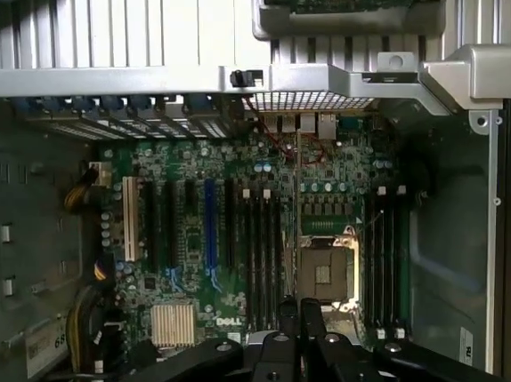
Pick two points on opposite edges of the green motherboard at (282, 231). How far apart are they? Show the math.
Physical span ~ 31.7 cm
Opposite edges: (105, 251), (405, 218)
Span in the image = sqrt((405 - 105)**2 + (251 - 218)**2) = 302 px
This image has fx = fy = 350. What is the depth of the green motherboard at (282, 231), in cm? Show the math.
Depth = focal length * physical span / span in the image = 350 * 31.7 / 302 = 36.7 cm
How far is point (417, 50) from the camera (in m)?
0.379
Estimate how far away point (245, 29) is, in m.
0.376
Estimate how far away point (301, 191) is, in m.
0.362
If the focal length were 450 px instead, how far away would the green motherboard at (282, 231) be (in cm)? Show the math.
Depth = focal length * physical span / span in the image = 450 * 31.7 / 302 = 47.2 cm
